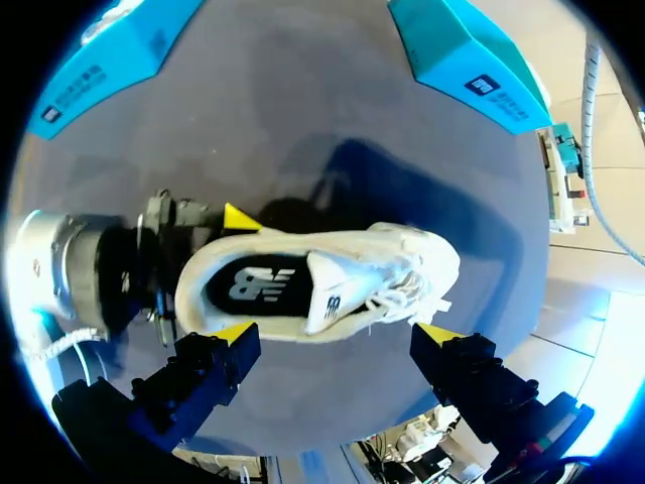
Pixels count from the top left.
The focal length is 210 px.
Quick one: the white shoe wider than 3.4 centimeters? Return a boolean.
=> True
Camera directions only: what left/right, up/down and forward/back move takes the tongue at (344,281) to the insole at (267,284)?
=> 6.6 centimeters left, 1.2 centimeters down, 4.9 centimeters forward
